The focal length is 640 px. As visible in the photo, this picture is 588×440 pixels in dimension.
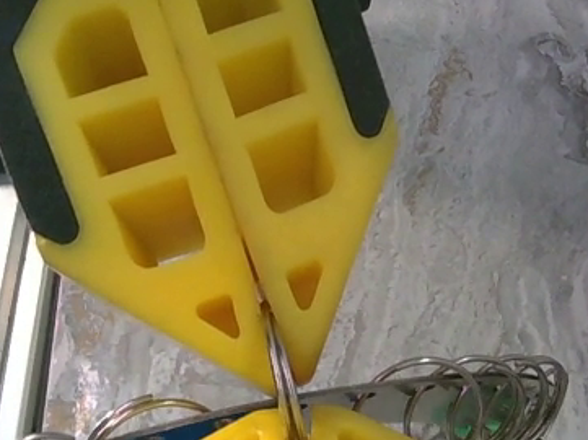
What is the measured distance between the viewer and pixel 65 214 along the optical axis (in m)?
0.082

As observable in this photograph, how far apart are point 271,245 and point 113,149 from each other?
26 mm

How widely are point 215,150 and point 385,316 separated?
7.98 inches

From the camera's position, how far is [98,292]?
8.3 cm

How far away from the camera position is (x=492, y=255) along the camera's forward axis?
291 mm

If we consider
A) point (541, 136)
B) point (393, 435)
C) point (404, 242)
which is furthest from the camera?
point (541, 136)

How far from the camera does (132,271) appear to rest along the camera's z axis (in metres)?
0.083

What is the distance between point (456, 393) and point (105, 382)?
140mm

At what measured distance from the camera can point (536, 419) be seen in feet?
0.671

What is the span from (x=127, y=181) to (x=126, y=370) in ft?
0.653

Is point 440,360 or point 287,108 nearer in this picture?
point 287,108

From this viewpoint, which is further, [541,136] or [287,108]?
[541,136]

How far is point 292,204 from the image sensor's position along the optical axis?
0.100 m

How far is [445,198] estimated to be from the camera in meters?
0.310

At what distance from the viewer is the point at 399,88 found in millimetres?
356

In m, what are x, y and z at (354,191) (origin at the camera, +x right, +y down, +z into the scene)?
(0.008, -0.004, 0.088)

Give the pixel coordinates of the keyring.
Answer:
[486, 395]

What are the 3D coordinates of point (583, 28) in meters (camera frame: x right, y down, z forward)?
(0.176, -0.116, 0.381)
